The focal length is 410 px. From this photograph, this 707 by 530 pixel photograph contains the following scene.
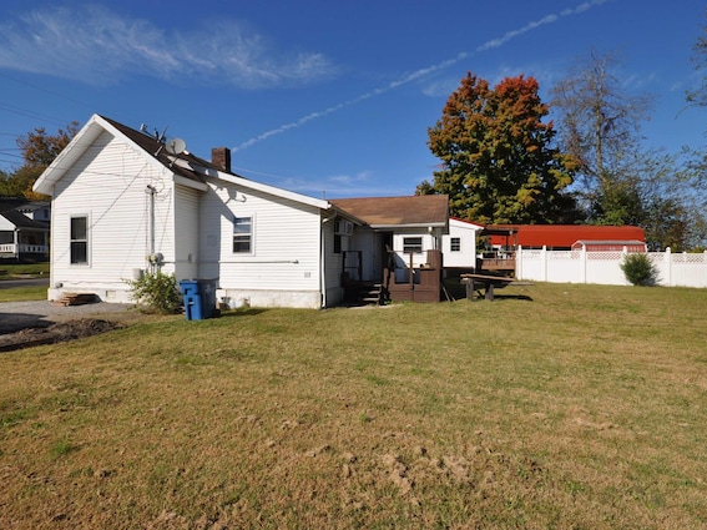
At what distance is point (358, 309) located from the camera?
12007 mm

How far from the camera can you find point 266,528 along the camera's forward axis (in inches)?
93.9

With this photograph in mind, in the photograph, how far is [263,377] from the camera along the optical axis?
209 inches

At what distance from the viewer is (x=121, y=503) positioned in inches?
103

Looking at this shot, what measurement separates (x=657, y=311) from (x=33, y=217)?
53710mm

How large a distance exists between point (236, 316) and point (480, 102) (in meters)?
30.6

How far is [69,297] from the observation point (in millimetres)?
12247

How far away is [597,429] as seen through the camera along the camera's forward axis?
373cm

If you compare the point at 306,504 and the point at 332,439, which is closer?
the point at 306,504

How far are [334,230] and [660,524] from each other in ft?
38.6

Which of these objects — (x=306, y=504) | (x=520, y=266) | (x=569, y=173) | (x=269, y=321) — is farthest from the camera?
(x=569, y=173)

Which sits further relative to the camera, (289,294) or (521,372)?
(289,294)

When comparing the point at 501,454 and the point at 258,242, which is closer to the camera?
the point at 501,454

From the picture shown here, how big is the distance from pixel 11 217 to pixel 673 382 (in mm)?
51622

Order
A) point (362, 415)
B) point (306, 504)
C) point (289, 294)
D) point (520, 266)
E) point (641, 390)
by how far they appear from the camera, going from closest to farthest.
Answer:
point (306, 504) < point (362, 415) < point (641, 390) < point (289, 294) < point (520, 266)

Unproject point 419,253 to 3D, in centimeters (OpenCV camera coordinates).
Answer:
(295, -50, 1818)

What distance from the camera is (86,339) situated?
7574mm

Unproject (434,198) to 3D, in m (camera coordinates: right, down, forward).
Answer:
(3.85, -3.13, 19.31)

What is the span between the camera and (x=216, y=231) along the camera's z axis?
42.1ft

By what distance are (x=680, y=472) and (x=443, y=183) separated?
33149mm

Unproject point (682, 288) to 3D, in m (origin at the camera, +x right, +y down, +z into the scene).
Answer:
(15.16, 1.09, 18.66)

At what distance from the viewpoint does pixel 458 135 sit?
33653mm

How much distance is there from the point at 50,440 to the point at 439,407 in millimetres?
3559
